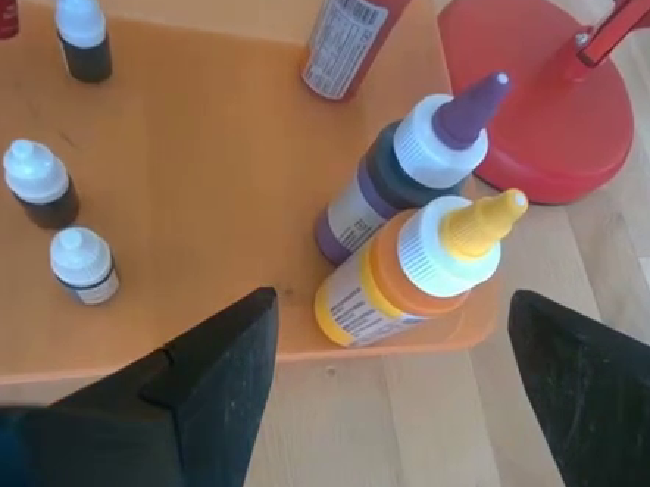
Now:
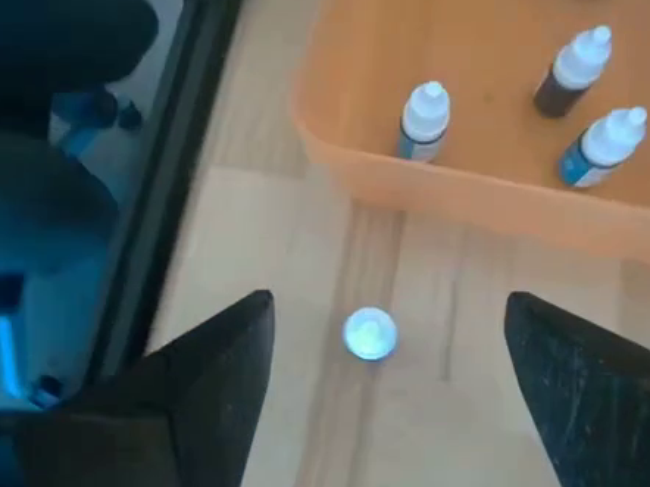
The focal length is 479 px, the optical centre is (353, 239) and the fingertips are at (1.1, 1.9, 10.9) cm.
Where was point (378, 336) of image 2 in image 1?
out of view
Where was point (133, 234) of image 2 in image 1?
out of view
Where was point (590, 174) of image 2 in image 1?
[85, 294]
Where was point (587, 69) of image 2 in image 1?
[31, 183]
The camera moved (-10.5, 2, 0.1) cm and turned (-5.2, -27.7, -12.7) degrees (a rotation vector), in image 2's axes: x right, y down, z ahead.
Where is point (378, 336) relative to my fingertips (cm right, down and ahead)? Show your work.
Same point in image 1: out of view, so can't triangulate
Depth by eye ≈ 15.9 cm
Right of the camera = (x - centre x) * depth / focal length = (378 - 353) * 15.9 / 479 = 0.8 cm
Down from the camera = (y - centre y) * depth / focal length = (336 - 239) * 15.9 / 479 = 3.2 cm
Offset = (right, down, depth) - fingertips = (0.8, 3.2, 15.9) - (1.1, 1.9, 10.9) = (-0.3, 1.3, 5.0) cm
Between the fingers? no
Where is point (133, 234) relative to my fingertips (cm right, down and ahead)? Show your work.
Same point in image 1: out of view, so can't triangulate
Depth by eye ≈ 20.1 cm
Right of the camera = (x - centre x) * depth / focal length = (133 - 353) * 20.1 / 479 = -9.2 cm
Down from the camera = (y - centre y) * depth / focal length = (234 - 239) * 20.1 / 479 = -0.2 cm
Offset = (right, down, depth) - fingertips = (-9.2, -0.2, 20.1) - (1.1, 1.9, 10.9) = (-10.3, -2.1, 9.2) cm
Between the fingers? no
